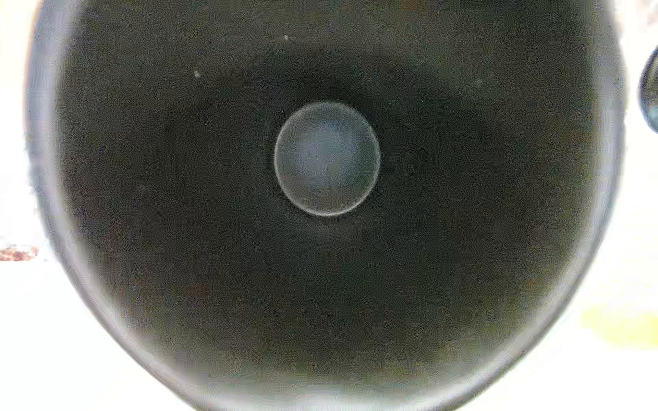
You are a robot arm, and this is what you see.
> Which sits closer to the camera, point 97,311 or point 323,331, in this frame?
point 97,311
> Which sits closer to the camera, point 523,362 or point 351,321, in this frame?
point 523,362
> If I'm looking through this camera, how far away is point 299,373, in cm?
approximately 5.1 cm
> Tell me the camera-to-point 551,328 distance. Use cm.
approximately 4.1 cm
